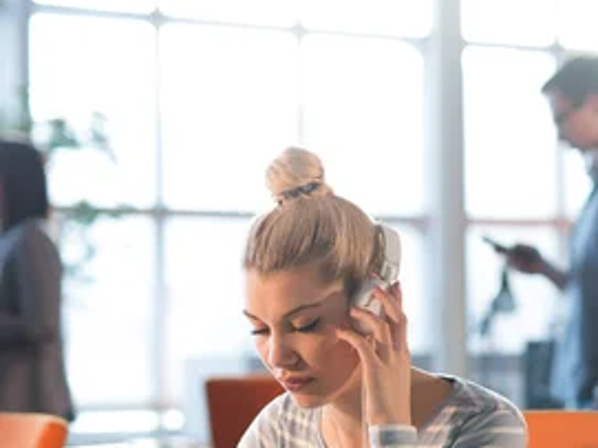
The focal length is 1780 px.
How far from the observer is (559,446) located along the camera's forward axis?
2.22 m

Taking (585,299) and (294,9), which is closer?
(585,299)

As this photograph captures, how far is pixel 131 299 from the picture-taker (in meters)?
10.1

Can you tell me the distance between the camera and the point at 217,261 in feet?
34.2

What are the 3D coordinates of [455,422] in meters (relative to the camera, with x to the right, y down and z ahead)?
(0.18, 0.22, 2.00)

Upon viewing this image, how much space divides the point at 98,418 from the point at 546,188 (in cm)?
324

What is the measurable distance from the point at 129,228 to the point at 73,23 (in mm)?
1182

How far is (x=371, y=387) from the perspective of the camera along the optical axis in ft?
6.07

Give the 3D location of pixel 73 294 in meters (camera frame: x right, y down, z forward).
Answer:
(-1.20, 0.38, 9.57)

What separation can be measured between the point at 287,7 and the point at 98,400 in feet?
8.52

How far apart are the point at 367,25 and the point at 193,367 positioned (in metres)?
4.43

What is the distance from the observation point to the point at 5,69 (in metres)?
9.89

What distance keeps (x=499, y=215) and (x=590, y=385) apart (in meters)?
6.99

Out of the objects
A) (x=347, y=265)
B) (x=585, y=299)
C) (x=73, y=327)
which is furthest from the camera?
(x=73, y=327)

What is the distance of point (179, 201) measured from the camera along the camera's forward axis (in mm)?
10224

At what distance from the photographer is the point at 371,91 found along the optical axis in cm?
1091

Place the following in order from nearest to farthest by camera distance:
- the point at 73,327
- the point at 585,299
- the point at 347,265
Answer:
the point at 347,265, the point at 585,299, the point at 73,327

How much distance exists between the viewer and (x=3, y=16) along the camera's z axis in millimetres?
9935

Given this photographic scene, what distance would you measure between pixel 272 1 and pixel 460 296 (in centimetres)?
492

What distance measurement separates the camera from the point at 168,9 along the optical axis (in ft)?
33.7

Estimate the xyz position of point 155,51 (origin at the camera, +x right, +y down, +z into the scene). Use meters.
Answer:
(-0.81, -0.98, 10.21)

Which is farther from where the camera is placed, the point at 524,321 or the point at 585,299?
the point at 524,321

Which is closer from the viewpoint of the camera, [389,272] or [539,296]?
[389,272]
